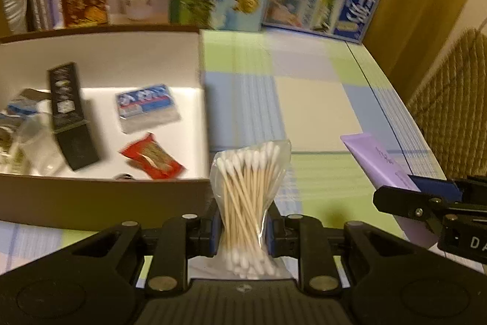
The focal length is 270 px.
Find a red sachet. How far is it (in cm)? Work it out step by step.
Location: (151, 158)
Opposite edges: (142, 170), (164, 149)
Size in the image = sqrt((164 - 142)^2 + (170 - 149)^2) = 30 px
Physical size ≈ 3.7 cm
Distance from the camera = focal length * physical size / size in the image = 270 * 3.7 / 30 = 33.3 cm
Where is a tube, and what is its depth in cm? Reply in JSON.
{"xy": [380, 162], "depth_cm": 18.7}
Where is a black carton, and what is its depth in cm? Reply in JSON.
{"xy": [70, 114], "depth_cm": 26.6}
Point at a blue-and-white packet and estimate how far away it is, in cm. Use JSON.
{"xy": [148, 106], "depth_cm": 35.9}
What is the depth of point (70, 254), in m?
0.064
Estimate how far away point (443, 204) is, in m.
0.128
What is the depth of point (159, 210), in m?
0.233
